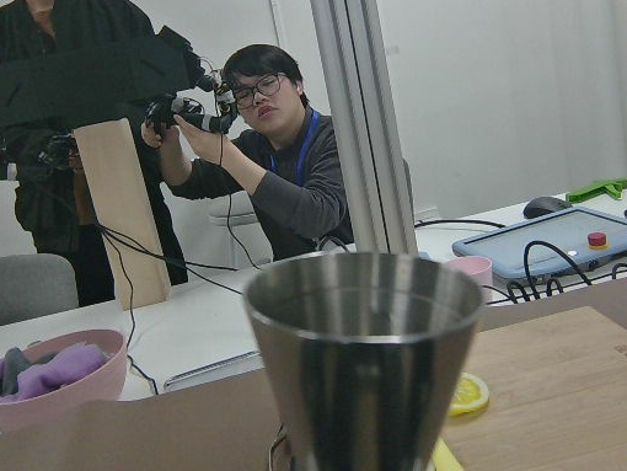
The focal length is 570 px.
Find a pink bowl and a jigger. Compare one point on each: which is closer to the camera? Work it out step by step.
Pink bowl: pixel (105, 384), depth ≈ 74.0 cm
Jigger: pixel (320, 304), depth ≈ 13.5 cm
Comparison: 13.5 < 74.0
Answer: jigger
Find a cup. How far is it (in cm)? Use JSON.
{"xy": [473, 262], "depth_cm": 87.5}
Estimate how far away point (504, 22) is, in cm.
258.4
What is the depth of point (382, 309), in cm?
13.3
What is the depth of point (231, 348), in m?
0.931
